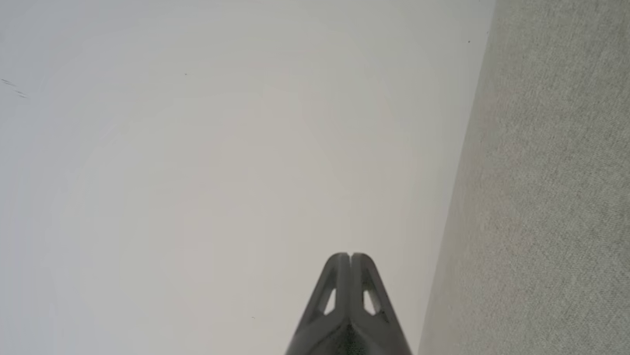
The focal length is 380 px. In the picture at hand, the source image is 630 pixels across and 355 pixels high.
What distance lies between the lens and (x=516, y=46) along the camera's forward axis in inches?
10.41

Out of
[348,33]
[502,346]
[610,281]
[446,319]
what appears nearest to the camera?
[610,281]

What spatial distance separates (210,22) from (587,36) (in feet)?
1.44

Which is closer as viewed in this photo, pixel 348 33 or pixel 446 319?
pixel 446 319

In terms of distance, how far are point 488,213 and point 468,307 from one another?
0.10 meters

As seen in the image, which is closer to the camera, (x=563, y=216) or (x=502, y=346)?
(x=563, y=216)

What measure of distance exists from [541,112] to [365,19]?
13.30 inches

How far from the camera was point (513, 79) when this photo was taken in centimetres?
26.7

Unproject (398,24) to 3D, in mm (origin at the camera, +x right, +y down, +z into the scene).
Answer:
(111, -201, 511)

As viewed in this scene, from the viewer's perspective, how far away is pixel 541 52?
227 mm

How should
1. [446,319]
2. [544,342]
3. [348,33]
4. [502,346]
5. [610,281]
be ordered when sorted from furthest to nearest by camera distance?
1. [348,33]
2. [446,319]
3. [502,346]
4. [544,342]
5. [610,281]

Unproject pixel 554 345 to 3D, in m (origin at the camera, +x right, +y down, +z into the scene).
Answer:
(0.132, 0.093, 0.197)

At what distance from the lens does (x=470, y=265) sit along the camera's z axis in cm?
33.0

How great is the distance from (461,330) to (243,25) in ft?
1.44

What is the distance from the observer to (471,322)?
0.32 metres

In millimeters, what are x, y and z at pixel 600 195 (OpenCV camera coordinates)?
(133, 8, 167)

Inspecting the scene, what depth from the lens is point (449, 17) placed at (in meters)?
0.52

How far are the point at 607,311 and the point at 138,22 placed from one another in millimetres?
554

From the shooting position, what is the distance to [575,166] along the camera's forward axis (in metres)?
0.19

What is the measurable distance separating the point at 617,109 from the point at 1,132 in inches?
26.91

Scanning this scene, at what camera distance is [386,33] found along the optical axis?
51.3 centimetres

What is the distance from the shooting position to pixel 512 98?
0.26 m

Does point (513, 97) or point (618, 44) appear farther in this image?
point (513, 97)
